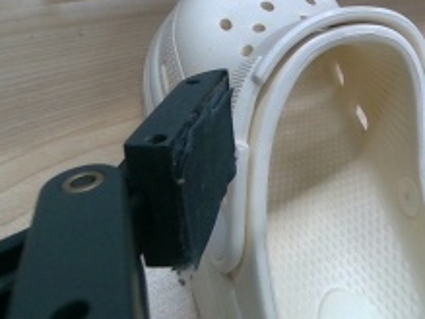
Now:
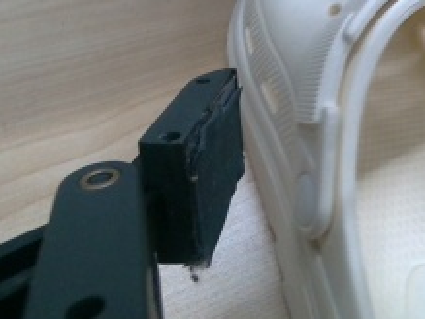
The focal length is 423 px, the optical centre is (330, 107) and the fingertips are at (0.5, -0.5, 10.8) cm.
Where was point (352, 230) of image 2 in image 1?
[263, 260]
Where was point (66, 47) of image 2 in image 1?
out of view
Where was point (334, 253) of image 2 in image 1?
[247, 284]
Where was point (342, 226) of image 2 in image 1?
[254, 257]
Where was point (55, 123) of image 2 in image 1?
out of view
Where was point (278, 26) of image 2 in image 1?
[193, 64]
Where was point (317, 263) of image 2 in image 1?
[230, 296]
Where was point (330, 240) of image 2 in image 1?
[243, 271]
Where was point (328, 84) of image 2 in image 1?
[239, 123]
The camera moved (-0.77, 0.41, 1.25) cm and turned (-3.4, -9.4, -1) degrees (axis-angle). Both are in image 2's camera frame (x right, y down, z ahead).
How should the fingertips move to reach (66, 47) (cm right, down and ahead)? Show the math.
Same point in image 1: out of view, so can't triangulate
Depth ≈ 21.1 cm
Right of the camera = (x - centre x) · depth / focal length = (66 - 330) · 21.1 / 423 = -13.2 cm
Down from the camera = (y - centre y) · depth / focal length = (47 - 107) · 21.1 / 423 = -3.0 cm
Offset = (right, down, depth) - fingertips = (-13.2, -3.0, 21.1) - (0.5, -0.5, 10.8) = (-13.7, -2.5, 10.3) cm
If I closed now, would that point be between the fingertips? no
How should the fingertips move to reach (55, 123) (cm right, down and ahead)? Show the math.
Same point in image 1: out of view, so can't triangulate
Depth ≈ 18.7 cm
Right of the camera = (x - centre x) · depth / focal length = (55 - 330) · 18.7 / 423 = -12.2 cm
Down from the camera = (y - centre y) · depth / focal length = (123 - 107) · 18.7 / 423 = 0.7 cm
Offset = (right, down, depth) - fingertips = (-12.2, 0.7, 18.7) - (0.5, -0.5, 10.8) = (-12.7, 1.2, 7.9) cm
If I closed now, would that point be between the fingertips? no
